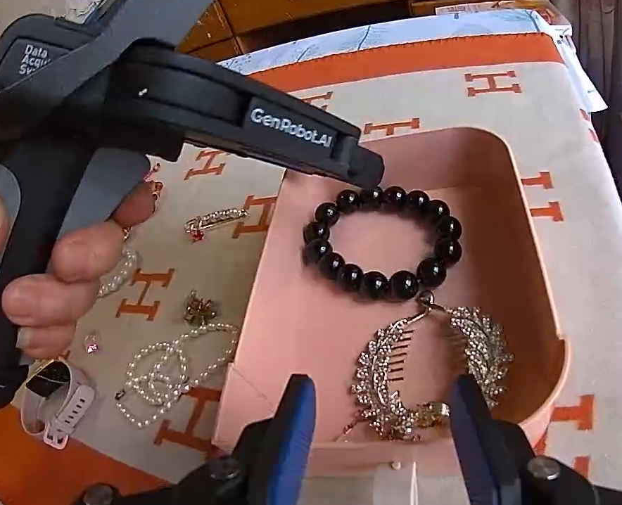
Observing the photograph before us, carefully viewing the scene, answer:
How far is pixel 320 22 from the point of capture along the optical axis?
3.424 feet

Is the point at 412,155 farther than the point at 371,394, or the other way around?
the point at 412,155

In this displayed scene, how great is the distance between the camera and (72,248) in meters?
0.127

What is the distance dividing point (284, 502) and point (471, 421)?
0.045 meters

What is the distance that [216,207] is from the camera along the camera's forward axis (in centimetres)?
34.1

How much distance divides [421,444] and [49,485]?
25.9 centimetres

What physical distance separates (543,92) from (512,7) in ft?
1.822

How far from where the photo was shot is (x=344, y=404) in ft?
0.626

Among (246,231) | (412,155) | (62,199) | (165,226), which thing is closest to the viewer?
(62,199)

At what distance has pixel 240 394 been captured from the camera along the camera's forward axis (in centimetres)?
17.0

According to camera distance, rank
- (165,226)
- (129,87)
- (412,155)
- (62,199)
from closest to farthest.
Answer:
(129,87)
(62,199)
(412,155)
(165,226)

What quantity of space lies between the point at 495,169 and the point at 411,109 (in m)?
0.138

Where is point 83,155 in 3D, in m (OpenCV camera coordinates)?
(-0.075, -0.031, 0.123)

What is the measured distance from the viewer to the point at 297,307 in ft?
0.764

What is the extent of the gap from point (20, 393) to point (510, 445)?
37.1 cm

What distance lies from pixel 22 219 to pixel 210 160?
0.294m

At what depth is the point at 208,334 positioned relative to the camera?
10.04 inches

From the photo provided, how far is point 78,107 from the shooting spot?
96 mm

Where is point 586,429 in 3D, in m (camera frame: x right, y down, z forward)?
(0.113, 0.074, 0.141)

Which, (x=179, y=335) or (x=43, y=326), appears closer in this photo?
(x=43, y=326)

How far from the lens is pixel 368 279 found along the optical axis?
21.7cm

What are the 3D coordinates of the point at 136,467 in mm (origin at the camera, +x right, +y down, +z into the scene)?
(-105, 119, 211)

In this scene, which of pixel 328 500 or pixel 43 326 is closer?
pixel 43 326
